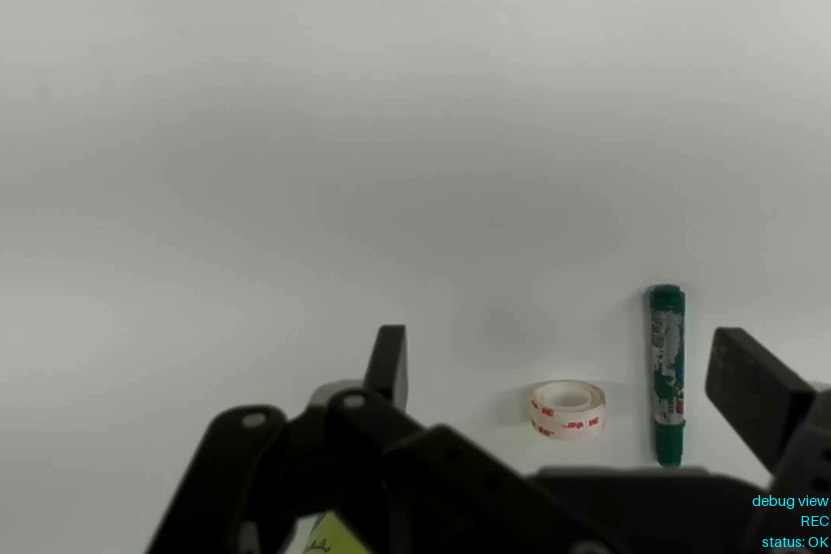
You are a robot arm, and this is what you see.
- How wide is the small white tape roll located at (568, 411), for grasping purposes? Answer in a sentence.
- I'd put it at 0.043 m.
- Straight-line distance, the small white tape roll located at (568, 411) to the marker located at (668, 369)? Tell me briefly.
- ~0.068 m
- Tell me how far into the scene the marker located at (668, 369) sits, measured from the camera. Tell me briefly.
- Estimated at 0.335 m.
